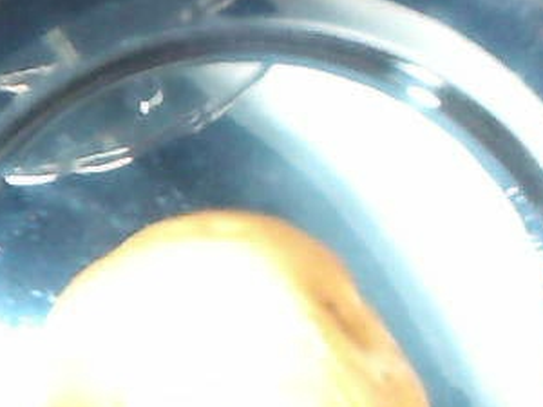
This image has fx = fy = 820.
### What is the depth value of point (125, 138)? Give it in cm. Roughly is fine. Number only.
15

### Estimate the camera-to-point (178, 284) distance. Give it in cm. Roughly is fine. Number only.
10

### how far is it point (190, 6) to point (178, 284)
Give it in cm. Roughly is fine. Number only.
6

